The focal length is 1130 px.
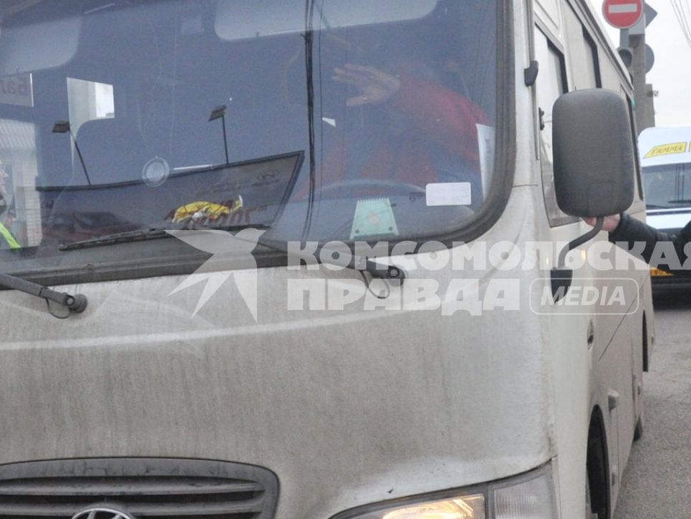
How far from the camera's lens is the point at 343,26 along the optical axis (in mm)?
2927

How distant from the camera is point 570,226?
3.36 m

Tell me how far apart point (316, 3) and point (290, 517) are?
131 cm

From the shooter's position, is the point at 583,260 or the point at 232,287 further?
the point at 583,260

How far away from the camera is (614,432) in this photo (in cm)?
429

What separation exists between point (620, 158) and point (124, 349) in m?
1.33

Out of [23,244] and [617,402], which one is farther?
[617,402]

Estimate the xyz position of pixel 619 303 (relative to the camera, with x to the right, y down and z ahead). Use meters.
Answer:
(1.22, 0.20, 4.94)

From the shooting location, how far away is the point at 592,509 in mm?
3636

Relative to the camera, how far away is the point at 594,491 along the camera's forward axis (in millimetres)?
3723

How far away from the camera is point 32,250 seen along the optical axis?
298cm

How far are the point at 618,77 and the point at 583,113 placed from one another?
13.7ft

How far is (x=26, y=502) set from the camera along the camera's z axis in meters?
2.93

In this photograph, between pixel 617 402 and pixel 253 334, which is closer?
pixel 253 334

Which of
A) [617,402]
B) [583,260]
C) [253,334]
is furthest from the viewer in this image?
[617,402]

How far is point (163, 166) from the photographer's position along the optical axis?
9.69 feet

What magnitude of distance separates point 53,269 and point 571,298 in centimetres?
145

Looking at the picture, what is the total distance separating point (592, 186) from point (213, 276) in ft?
3.20

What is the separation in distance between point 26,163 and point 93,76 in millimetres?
290

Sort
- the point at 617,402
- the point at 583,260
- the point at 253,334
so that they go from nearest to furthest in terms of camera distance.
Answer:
the point at 253,334, the point at 583,260, the point at 617,402

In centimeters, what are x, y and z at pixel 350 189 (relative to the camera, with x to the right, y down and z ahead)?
(1, -17, 281)

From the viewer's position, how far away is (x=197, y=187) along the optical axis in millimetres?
2900

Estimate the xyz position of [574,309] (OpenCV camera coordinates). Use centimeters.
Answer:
(68, 15, 332)
